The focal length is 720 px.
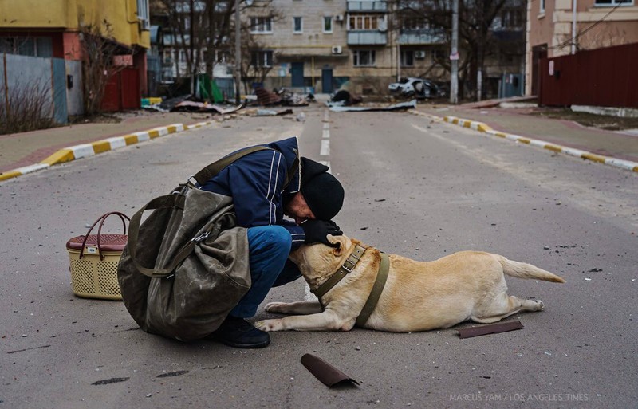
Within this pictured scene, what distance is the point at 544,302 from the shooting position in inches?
187

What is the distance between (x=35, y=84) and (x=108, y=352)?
1782cm

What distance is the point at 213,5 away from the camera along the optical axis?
46.8 metres

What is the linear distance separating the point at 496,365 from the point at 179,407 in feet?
5.23

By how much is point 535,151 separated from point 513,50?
183 ft

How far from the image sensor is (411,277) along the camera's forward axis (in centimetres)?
422

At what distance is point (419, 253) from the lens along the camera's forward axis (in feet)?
20.0

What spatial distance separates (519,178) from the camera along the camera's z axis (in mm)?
10992

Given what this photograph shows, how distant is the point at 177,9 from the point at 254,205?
5546 centimetres

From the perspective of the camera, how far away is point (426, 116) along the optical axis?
2984cm

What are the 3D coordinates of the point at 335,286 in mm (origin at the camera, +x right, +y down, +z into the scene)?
(92, 465, 4086)

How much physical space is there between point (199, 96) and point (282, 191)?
38877mm

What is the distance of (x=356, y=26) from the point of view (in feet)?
235

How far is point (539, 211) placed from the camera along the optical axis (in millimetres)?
8211

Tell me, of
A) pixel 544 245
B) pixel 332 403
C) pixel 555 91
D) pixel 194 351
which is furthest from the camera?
pixel 555 91

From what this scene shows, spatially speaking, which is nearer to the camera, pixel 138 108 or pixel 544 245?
pixel 544 245

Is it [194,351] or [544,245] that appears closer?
[194,351]

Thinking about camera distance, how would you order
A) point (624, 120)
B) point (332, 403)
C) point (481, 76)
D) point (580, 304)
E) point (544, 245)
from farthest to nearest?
1. point (481, 76)
2. point (624, 120)
3. point (544, 245)
4. point (580, 304)
5. point (332, 403)

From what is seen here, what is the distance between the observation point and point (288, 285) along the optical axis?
5.25m

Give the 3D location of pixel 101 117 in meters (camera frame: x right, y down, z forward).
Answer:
(-7.56, -3.02, 25.14)

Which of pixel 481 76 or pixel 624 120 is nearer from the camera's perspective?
pixel 624 120

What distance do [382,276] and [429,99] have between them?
46365mm

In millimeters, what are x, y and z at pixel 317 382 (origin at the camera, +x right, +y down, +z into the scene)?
(-6, 860, 3492)
